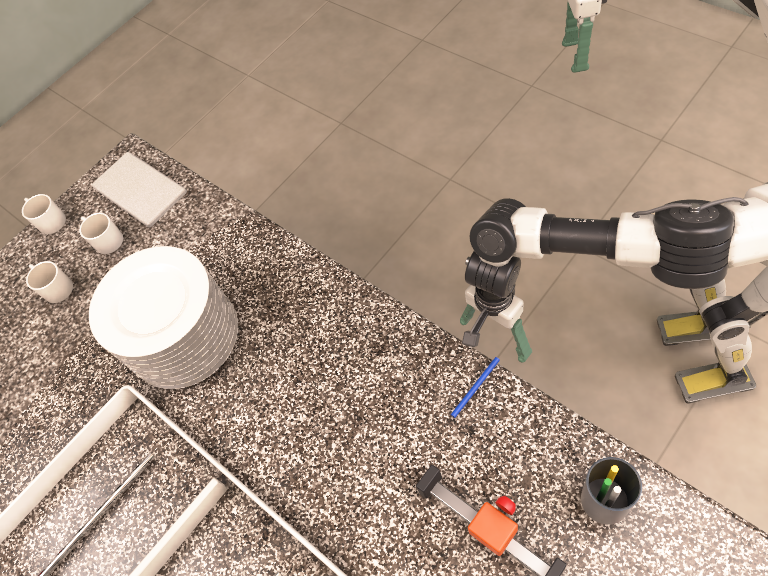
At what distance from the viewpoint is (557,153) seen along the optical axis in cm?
277.0

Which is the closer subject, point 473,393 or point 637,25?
point 473,393

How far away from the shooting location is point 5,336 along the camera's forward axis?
1.666 metres

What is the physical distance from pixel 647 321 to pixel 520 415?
1.183 meters

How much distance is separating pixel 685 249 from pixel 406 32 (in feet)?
8.626

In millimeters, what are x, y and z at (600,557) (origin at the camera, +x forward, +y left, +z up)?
(1217, -385, -479)

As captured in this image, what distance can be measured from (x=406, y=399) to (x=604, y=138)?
1.798 metres

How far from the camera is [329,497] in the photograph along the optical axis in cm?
134.7

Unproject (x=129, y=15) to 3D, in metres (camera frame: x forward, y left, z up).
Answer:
(3.651, 1.358, 1.454)

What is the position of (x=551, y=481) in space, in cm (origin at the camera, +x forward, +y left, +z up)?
(129.4, -31.7, -36.6)

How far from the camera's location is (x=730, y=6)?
298.9 cm

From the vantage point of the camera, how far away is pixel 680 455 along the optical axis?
83.54 inches

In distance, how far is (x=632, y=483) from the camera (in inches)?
46.93

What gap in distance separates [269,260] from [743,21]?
249.9 centimetres

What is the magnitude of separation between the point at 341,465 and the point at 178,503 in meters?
0.342

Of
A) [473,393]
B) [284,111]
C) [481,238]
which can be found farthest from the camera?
[284,111]

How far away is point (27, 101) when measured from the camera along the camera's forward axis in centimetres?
344.4

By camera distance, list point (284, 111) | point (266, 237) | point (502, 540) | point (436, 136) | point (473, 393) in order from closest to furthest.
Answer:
point (502, 540) → point (473, 393) → point (266, 237) → point (436, 136) → point (284, 111)

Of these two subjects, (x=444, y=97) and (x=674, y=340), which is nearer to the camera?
(x=674, y=340)

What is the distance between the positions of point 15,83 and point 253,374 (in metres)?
2.670

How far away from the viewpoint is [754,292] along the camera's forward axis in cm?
168.2

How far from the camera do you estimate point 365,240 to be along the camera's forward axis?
2.710 meters

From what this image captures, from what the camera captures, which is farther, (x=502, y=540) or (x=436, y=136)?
(x=436, y=136)
